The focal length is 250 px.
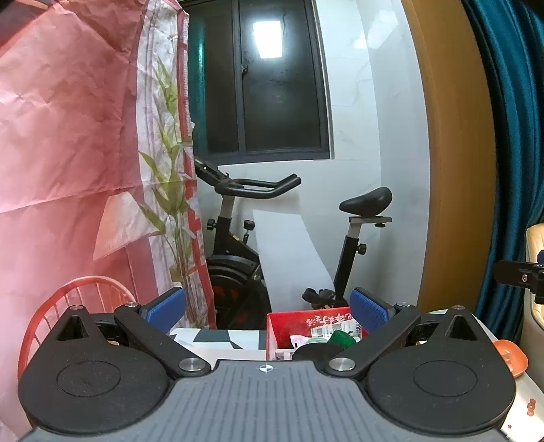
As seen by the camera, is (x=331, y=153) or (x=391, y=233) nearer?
(x=391, y=233)

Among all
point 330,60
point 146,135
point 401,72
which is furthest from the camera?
point 330,60

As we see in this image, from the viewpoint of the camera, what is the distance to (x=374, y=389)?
48mm

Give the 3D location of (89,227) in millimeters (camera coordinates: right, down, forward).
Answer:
(-345, -4, 406)

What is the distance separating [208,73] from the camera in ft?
4.717

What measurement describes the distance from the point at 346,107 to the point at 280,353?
4.152 ft

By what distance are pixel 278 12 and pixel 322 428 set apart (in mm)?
1956

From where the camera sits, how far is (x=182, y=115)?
84.9cm

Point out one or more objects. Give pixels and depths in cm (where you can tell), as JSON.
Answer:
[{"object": "counter", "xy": [218, 342], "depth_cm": 67.8}, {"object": "orange wire basket", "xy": [71, 299]}]

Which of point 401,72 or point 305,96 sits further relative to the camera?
point 305,96

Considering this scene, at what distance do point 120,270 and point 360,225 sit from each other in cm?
97.5

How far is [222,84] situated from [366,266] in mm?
1468

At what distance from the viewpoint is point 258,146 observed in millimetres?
1483

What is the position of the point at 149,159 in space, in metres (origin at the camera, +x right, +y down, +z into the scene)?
(-0.330, -0.195, 0.636)

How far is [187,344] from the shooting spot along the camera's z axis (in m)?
0.665

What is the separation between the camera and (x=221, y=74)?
4.666 ft

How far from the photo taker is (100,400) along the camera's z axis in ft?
0.127

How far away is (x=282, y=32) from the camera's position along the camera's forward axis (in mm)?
1305
